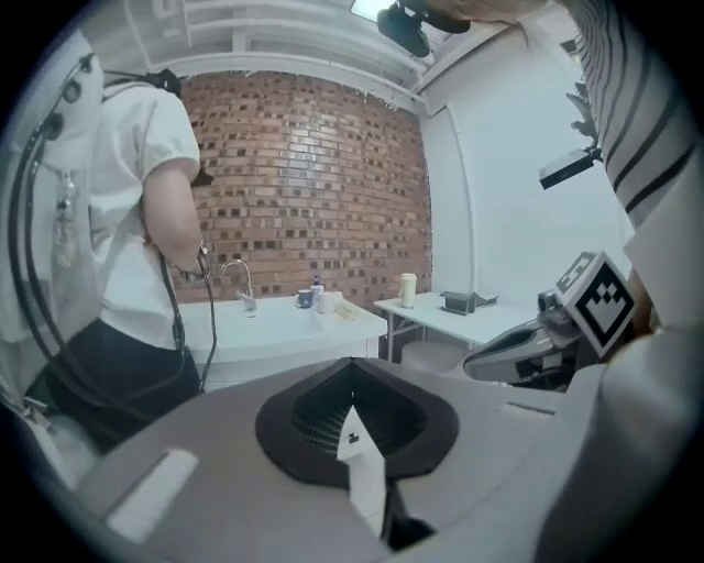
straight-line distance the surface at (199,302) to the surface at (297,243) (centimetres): 66.3
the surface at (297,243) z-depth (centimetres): 93.5
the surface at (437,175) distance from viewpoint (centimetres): 125.5
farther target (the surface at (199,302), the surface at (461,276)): surface at (461,276)
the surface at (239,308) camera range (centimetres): 76.1
